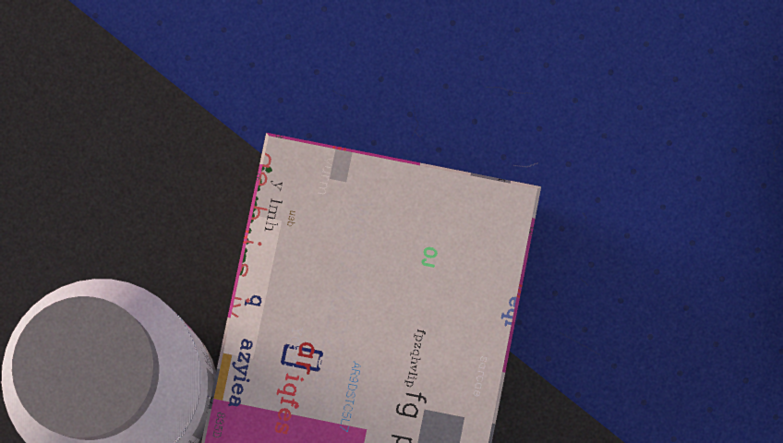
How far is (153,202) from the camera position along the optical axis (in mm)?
608

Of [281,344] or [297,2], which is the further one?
[297,2]

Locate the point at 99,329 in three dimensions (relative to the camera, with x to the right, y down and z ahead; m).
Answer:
(-0.062, 0.023, 0.507)

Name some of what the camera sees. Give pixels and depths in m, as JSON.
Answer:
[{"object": "bottle", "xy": [106, 369], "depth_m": 0.506}]

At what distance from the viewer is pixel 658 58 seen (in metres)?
0.614

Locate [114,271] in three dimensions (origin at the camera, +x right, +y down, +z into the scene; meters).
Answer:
(-0.070, 0.013, 0.606)

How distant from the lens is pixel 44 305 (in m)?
0.532

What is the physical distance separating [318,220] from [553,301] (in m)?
0.068

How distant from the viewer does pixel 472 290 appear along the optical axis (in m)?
0.577

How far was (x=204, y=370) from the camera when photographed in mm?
557

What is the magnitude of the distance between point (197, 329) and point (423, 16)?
9.9 cm

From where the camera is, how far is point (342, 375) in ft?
1.884

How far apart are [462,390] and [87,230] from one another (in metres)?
0.107

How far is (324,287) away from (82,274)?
6.8 centimetres

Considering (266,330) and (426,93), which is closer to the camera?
(266,330)

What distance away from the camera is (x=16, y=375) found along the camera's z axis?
1.661 ft

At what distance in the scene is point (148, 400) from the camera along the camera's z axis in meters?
0.511
